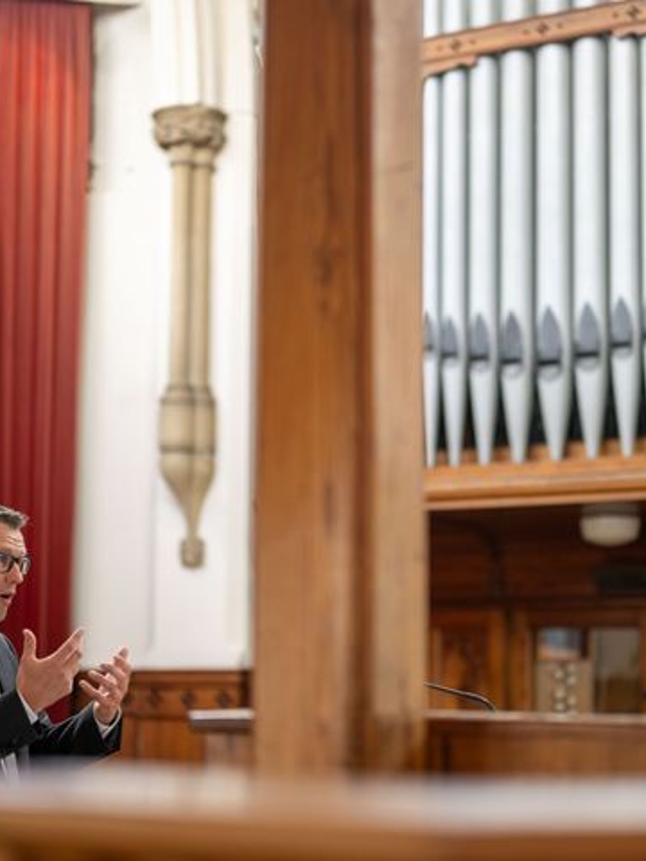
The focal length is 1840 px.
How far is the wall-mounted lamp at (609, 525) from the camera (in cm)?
640.2
